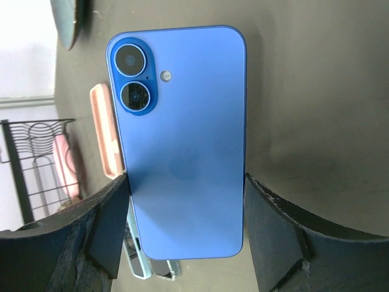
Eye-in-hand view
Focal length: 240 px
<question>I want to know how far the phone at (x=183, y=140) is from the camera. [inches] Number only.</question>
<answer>5</answer>
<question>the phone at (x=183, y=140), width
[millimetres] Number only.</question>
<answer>69</answer>
